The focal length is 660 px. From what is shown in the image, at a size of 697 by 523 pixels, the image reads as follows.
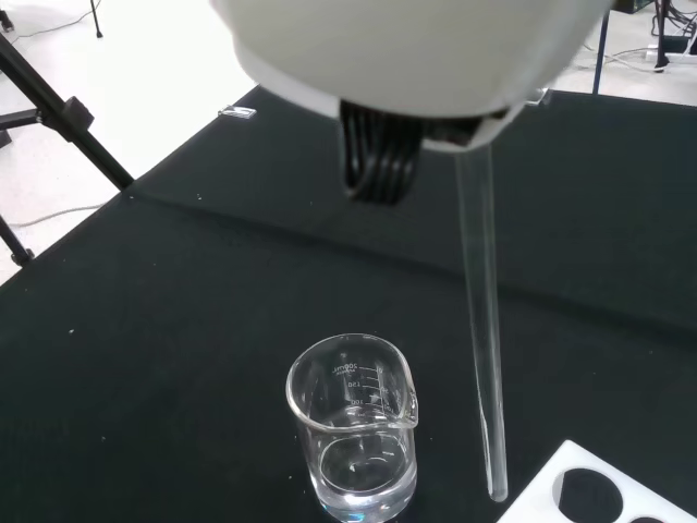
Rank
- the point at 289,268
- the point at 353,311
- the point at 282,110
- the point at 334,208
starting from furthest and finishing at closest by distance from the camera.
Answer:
the point at 282,110
the point at 334,208
the point at 289,268
the point at 353,311

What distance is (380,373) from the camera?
0.391 metres

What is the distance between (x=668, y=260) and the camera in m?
0.538

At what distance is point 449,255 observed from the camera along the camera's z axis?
1.879ft

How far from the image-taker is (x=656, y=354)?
18.48 inches

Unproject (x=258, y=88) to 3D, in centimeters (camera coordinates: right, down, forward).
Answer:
(-12.0, -22.4, 86.0)

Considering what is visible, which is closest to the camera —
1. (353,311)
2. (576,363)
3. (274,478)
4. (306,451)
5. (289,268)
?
(306,451)

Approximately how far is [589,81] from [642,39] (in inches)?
17.30

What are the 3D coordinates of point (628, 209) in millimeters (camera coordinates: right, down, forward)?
(245, -47, 592)

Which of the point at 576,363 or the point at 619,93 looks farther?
the point at 619,93

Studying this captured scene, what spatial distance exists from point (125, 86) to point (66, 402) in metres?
2.378

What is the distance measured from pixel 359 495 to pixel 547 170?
39.8cm

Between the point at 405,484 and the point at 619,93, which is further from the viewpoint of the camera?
the point at 619,93

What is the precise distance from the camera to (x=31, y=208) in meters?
2.072

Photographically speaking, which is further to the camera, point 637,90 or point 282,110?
point 637,90

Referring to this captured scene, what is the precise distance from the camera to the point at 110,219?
26.47 inches

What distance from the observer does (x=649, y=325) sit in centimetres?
49.0

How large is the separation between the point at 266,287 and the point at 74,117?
29.6cm

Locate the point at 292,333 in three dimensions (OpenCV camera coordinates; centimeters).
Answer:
(-4.7, 5.6, 52.3)

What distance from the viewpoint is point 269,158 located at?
2.390ft

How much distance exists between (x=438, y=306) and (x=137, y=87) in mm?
2390

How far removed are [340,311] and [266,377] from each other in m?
0.083

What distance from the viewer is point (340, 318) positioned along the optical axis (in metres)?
0.530
